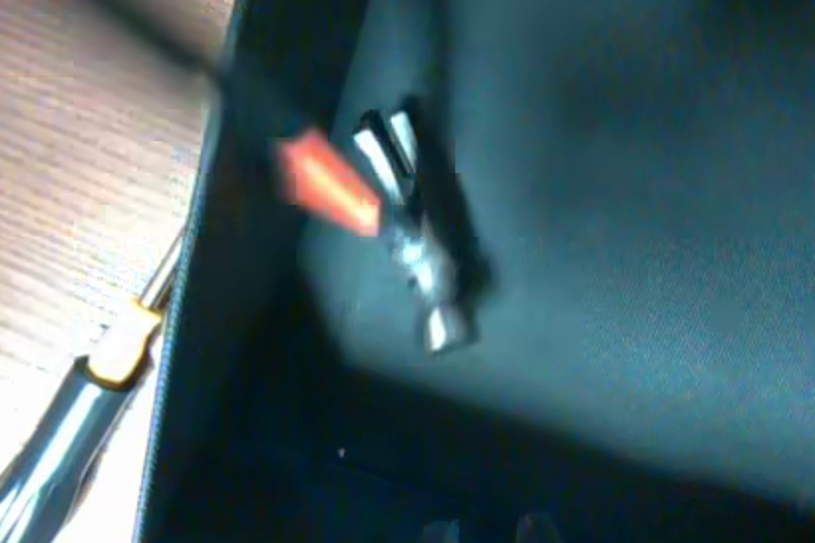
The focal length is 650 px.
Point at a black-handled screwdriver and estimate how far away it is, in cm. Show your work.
Position in the image: (28, 506)
Edges: (57, 390), (112, 426)
Apparent size = √((112 - 57)² + (426 - 390)²) = 66 px
True size ≈ 1.8 cm
Distance = focal length × true size / apparent size = 650 × 1.8 / 66 = 17.7 cm
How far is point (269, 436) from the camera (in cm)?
19.8
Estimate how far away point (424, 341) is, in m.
0.194
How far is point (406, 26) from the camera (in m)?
0.177
